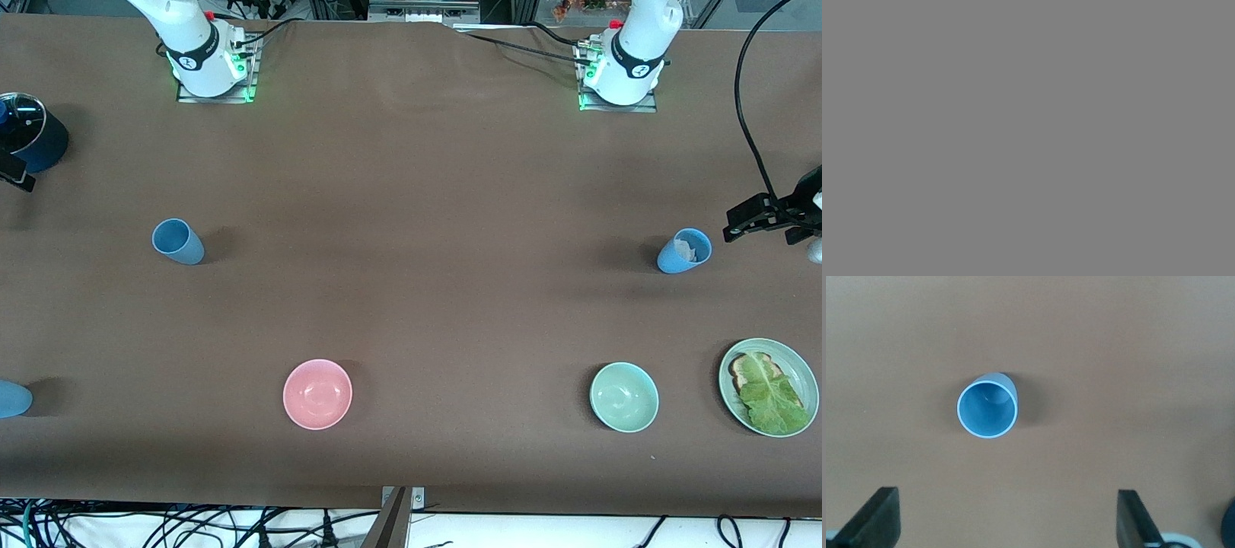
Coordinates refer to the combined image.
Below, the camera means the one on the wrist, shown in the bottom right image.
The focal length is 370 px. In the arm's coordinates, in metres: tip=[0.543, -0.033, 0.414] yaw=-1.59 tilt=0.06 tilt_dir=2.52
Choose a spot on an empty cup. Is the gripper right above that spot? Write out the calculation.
Empty cup: pixel (988, 405)
Where the gripper would land: (1035, 358)
Offset right in the picture ≈ -0.074 m
Offset up in the picture ≈ -0.073 m
Picture right, in the arm's axes = (cos(yaw), sin(yaw)) = (cos(-1.59), sin(-1.59)) = (-0.019, -1.000)
Picture up, in the arm's axes = (-sin(yaw), cos(yaw)) = (1.000, -0.019)
Move = offset right · picture right + offset up · picture up = -0.074 · (-0.019, -1.000) + (-0.073) · (1.000, -0.019) = (-0.072, 0.075) m
Target = tip + move = (0.543, -0.033) + (-0.072, 0.075) = (0.471, 0.042) m
Distance to move = √((-0.072)² + 0.075²) = 0.104 m
Lined up (within 0.02 m)? 0.104 ≥ 0.02, so no
